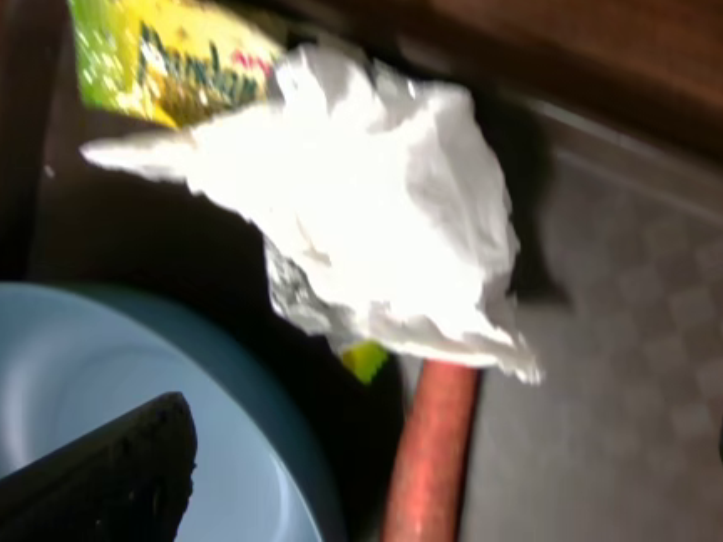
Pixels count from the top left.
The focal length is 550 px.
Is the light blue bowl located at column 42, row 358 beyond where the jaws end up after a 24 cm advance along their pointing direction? No.
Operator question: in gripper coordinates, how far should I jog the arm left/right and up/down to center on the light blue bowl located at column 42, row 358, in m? 0.164 m to the left / 0.064 m down.
